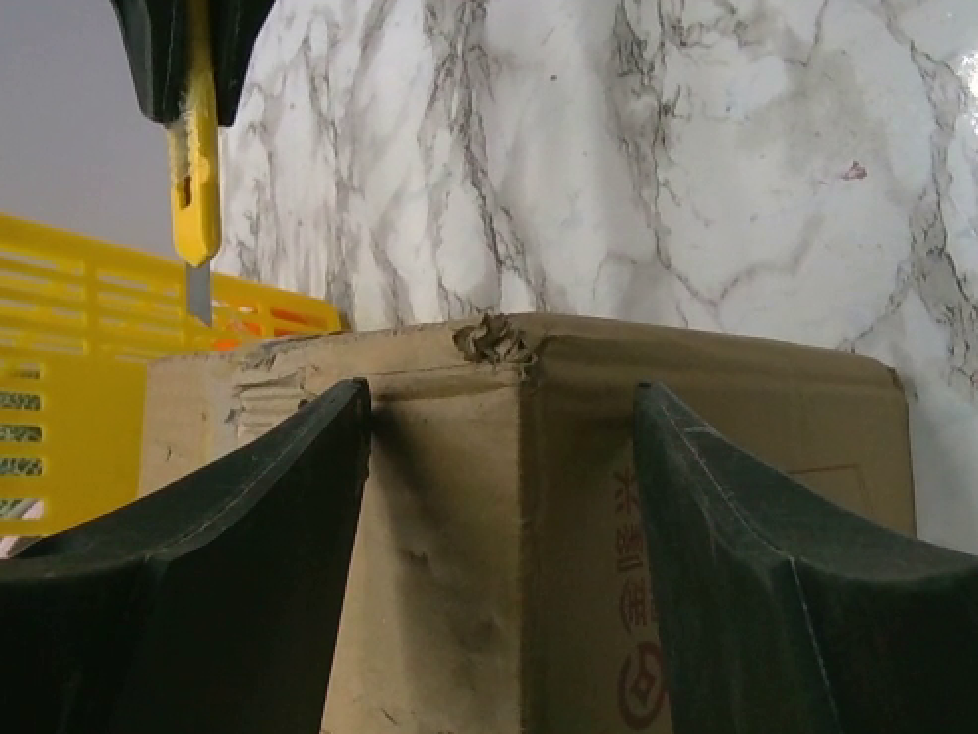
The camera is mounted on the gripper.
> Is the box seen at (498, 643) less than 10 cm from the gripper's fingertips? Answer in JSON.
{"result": true}
